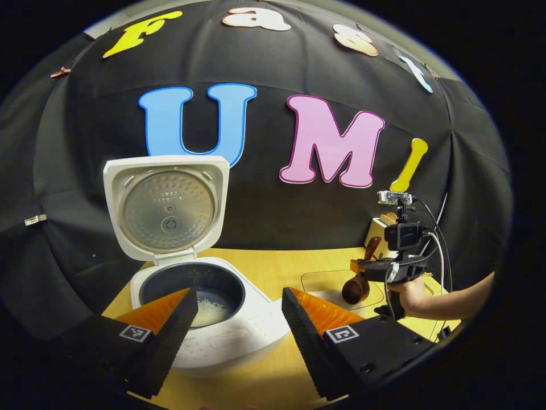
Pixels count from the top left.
Measured from the camera, the point at x=193, y=172 is 314 mm away.
The point at x=220, y=121 lies at roughly 431 mm from the camera.
The camera depth at the point at x=219, y=297 is 385 mm.
The point at x=129, y=103 sits 333 mm from the camera.
From the lens, the point at x=99, y=193 is about 426 mm away.
The point at x=161, y=87 has a depth from the camera of 342 mm.
Measured from the camera, the point at x=287, y=161 is 526 mm away.
